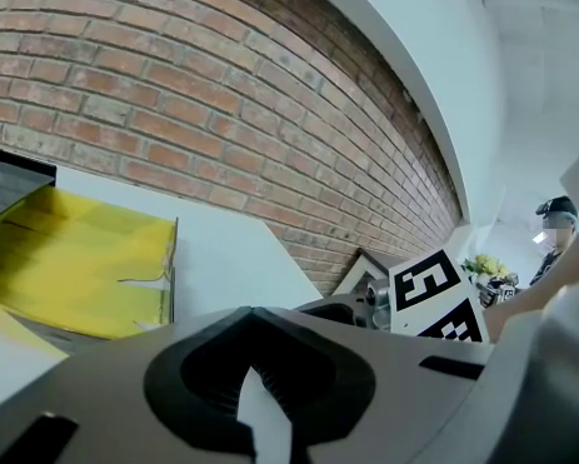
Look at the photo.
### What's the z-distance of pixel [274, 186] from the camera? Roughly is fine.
56 cm

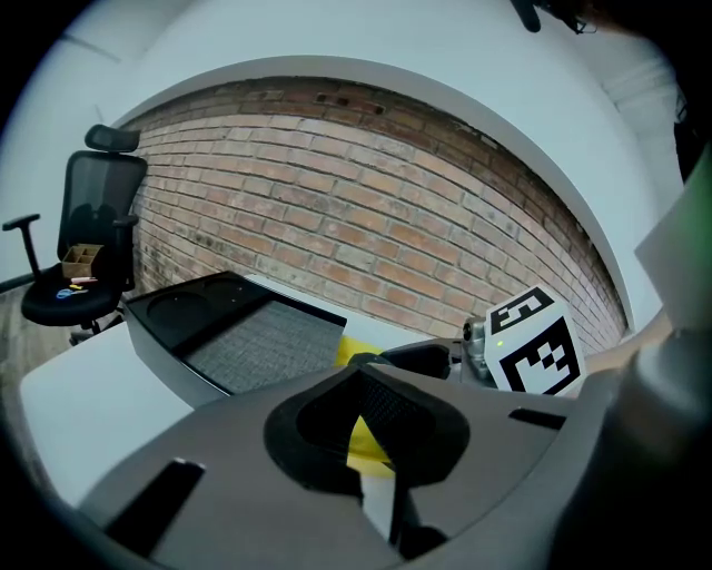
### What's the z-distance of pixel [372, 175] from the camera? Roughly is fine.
43 cm

